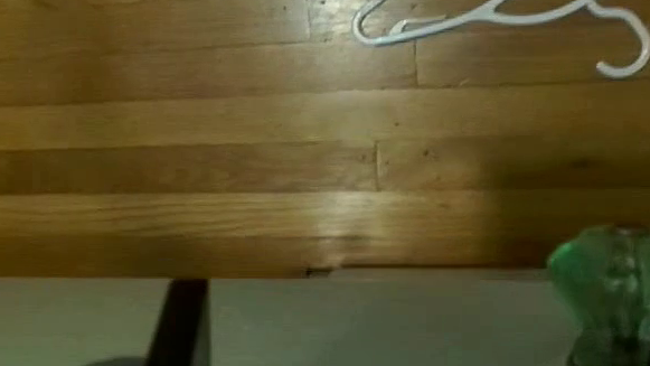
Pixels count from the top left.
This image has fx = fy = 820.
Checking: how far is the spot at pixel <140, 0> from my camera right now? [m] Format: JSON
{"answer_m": 0.972}
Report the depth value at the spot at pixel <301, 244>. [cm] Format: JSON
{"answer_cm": 99.2}
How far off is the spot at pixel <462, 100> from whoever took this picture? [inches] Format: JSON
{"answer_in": 36.4}
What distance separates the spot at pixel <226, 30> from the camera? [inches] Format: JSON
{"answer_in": 37.8}
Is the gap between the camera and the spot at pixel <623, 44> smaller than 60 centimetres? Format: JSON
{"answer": false}
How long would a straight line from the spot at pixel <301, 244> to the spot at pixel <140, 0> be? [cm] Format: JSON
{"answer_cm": 34.8}
